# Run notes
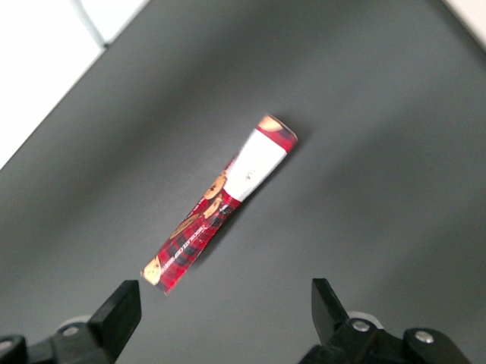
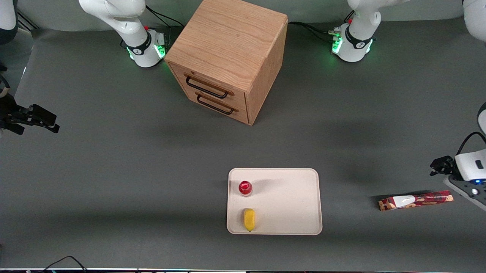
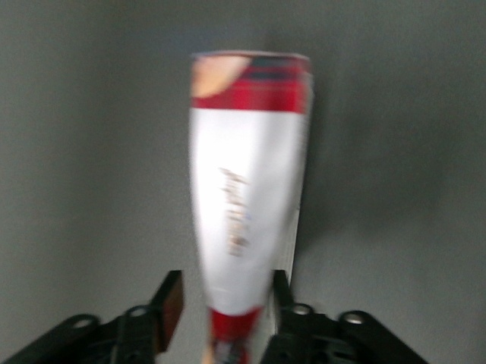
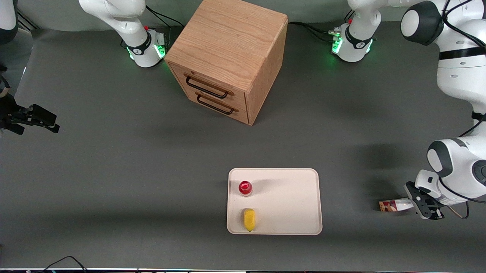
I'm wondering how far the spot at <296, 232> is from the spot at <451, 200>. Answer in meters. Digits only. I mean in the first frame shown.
0.200
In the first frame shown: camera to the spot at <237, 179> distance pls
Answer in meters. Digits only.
0.327
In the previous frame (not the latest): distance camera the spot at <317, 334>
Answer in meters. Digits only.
0.104
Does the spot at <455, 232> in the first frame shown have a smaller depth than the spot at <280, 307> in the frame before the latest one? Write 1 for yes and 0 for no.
0
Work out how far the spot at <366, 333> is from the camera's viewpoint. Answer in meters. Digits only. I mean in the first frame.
0.099
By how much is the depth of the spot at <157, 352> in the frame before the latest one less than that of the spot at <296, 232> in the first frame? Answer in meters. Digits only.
0.274
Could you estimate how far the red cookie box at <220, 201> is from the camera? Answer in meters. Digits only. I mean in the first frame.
0.328
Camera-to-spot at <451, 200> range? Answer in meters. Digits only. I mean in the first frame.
0.371
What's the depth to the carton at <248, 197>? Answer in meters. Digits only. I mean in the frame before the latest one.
0.126
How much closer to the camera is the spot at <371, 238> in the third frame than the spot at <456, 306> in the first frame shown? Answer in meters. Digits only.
0.205
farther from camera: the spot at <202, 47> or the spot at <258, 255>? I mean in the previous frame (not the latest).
spot at <202, 47>
